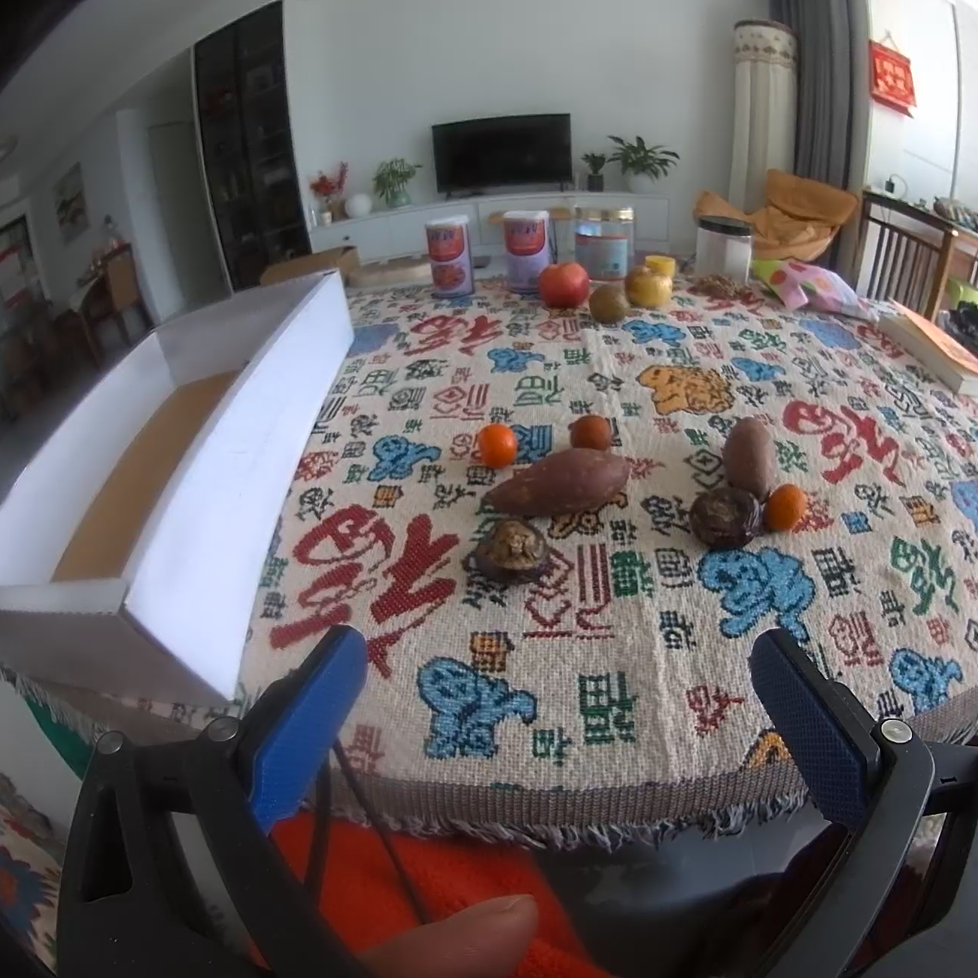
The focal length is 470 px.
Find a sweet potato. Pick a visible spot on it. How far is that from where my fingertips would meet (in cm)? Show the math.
Where the fingertips would meet: pixel (555, 619), depth ~ 13.1 cm
Sweet potato: pixel (576, 480), depth ~ 28.5 cm
Forward = object depth - fingertip depth = 28.5 - 13.1 = 15.4 cm
Right of the fingertips ~ 1.3 cm
Down from the fingertips ~ -4.6 cm
Straight-line distance = sqrt(forward**2 + right**2 + down**2) = sqrt(15.4**2 + 1.3**2 + (-4.6)**2) = 16.1 cm
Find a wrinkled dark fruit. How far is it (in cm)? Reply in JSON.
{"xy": [727, 517], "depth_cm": 26.9}
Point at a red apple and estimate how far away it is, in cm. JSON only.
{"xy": [563, 287], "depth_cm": 55.1}
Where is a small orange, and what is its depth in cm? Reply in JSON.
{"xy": [785, 504], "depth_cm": 27.1}
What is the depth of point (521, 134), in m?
2.23
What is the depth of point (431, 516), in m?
0.31
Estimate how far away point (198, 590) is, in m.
0.19
